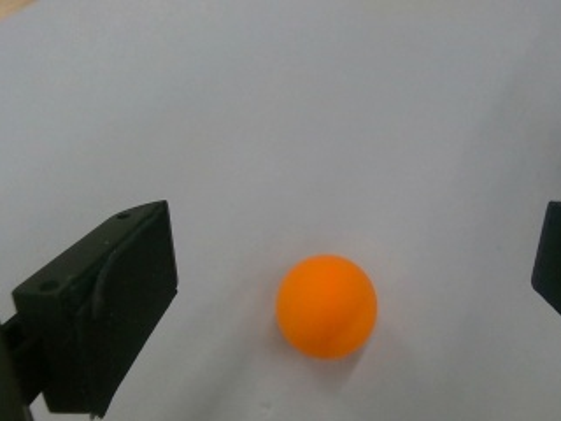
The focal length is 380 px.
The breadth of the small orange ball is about 38 mm.
